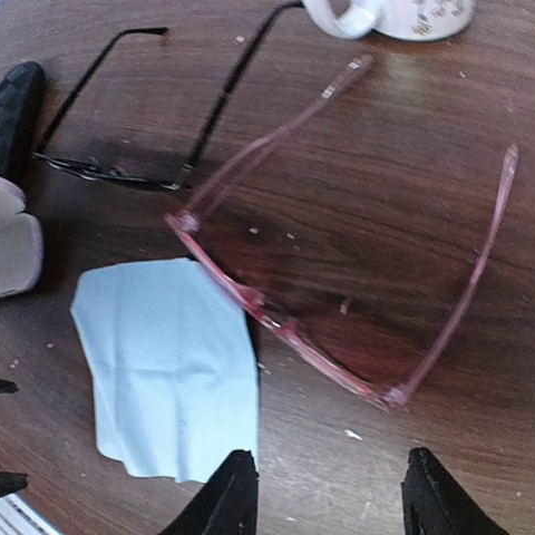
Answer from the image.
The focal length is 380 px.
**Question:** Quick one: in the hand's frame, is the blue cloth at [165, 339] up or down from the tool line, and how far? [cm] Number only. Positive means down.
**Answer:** 4

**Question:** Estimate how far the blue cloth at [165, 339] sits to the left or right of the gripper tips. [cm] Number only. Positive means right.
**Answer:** -10

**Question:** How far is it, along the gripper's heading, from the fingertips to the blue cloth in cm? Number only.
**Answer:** 11

